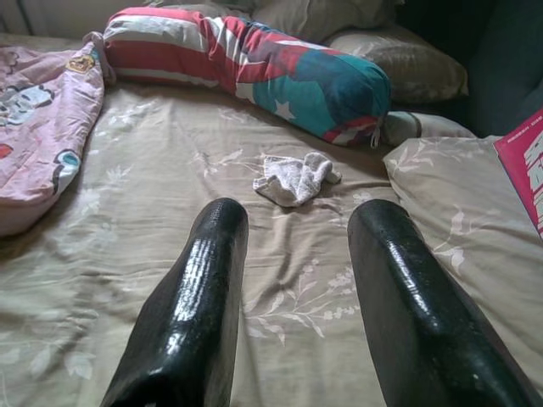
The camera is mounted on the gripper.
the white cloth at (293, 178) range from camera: 28 inches
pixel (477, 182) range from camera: 24 inches
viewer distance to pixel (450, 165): 25 inches
